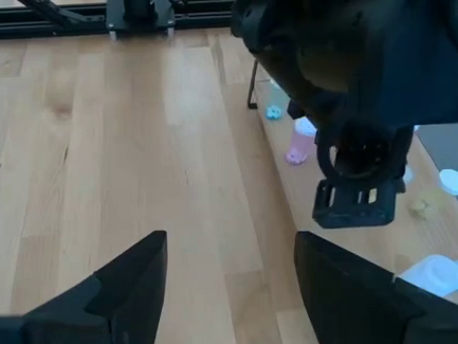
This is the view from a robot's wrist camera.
how much do we shift the wrist sideways to center the fingers on the small whitish cylindrical bottle at 436,197 Right: 242 mm.
How much more must the gripper move forward for its fingers to be level with the small whitish cylindrical bottle at 436,197? Around 236 mm.
